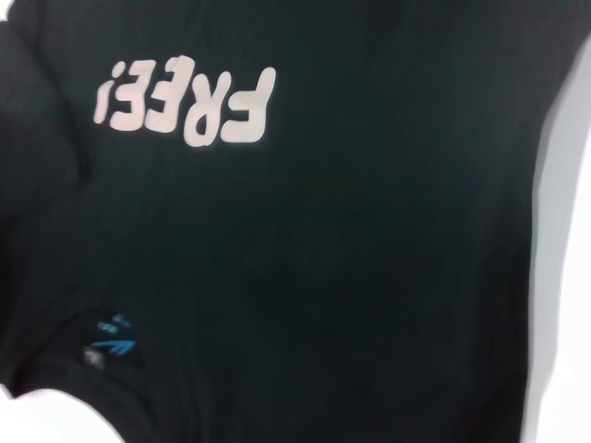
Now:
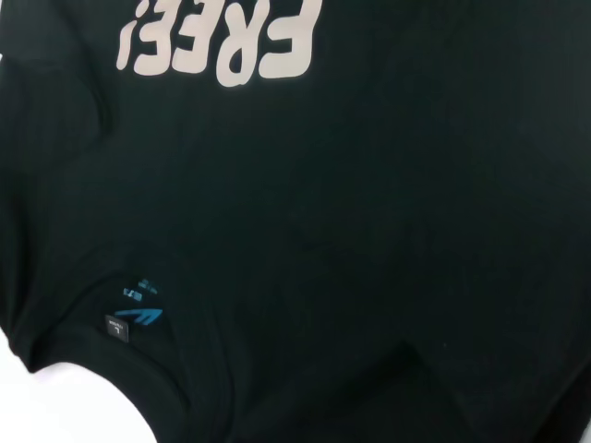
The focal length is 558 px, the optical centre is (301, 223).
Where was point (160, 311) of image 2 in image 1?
[133, 342]
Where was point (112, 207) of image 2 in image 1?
[89, 247]
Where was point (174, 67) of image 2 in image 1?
[147, 126]
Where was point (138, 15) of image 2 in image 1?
[114, 75]
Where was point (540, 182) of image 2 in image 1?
[438, 242]
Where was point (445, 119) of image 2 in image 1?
[369, 187]
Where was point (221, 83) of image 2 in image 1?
[187, 143]
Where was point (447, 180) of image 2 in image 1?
[370, 237]
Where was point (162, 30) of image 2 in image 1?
[136, 92]
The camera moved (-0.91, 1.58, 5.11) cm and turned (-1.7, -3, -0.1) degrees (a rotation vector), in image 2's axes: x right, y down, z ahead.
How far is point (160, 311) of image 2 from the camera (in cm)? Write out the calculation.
Same point in image 1: (133, 342)
Lens distortion: small
Without the rotation = (133, 342) rotated by (1.7, 3, 0.1) degrees = (165, 323)
Disparity in y = 323 - 311 = 12 px
Pixels from centre = 323 - 223 = 100 px
Depth = (focal length × move down - pixels from centre × move ahead) / disparity = (558 × 1.58 - 100 × 5.11) / 12 = (881.64 - 511) / 12 = 370.64 / 12 = 30.9 cm
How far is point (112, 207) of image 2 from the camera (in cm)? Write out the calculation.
Same point in image 1: (89, 247)
Lens distortion: small
Without the rotation = (89, 247) rotated by (1.7, 3, 0.1) degrees = (122, 230)
Disparity in y = 230 - 207 = 23 px
Pixels from centre = 230 - 223 = 7 px
Depth = (focal length × move down - pixels from centre × move ahead) / disparity = (558 × 1.58 - 7 × 5.11) / 23 = (881.64 - 35.77) / 23 = 845.87 / 23 = 36.8 cm
